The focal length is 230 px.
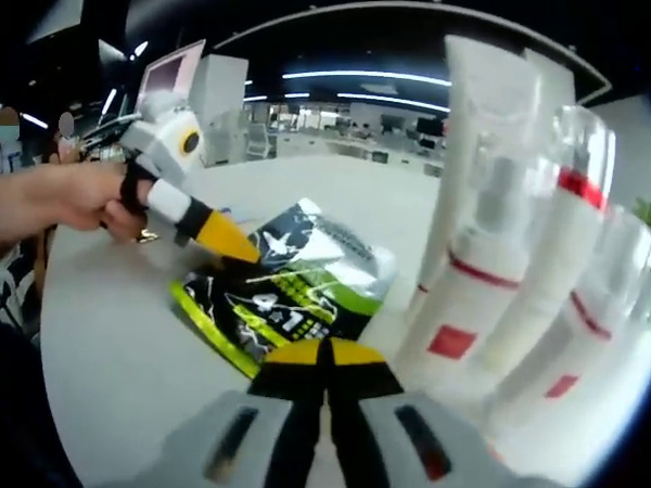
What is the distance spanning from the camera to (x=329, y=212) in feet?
1.086

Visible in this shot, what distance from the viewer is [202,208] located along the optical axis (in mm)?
148

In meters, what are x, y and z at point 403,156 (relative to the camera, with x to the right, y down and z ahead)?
(0.844, -0.945, 2.253)

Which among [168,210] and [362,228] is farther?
[362,228]

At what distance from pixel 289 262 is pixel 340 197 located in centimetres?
26.0

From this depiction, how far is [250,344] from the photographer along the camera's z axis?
0.119 metres

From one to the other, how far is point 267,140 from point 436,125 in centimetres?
334.7

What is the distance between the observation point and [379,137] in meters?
4.248

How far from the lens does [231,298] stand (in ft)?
0.457

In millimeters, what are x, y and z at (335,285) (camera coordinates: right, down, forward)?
(7, 29, 159)

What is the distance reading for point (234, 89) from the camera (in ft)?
11.314

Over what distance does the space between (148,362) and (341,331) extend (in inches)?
4.85

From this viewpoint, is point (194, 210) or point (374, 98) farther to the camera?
point (374, 98)

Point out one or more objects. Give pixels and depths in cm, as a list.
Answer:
- green-and-black sachet (285, 293): 15.0 cm

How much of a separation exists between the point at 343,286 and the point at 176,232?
5.34 inches

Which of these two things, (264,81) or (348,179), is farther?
(264,81)

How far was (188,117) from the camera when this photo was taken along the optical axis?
16.0 cm

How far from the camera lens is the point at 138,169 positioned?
5.08 inches
